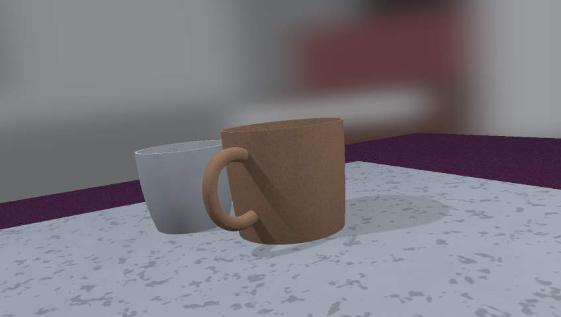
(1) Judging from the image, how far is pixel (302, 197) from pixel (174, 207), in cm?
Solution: 11.3
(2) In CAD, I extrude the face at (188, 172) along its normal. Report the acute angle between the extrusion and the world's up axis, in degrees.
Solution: 88
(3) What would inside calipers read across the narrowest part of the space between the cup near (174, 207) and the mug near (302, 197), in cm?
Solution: 0.7
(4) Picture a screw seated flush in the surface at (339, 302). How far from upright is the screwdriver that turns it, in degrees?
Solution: 0
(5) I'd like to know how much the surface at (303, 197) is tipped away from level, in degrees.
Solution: 86
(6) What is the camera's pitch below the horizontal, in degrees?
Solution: 8
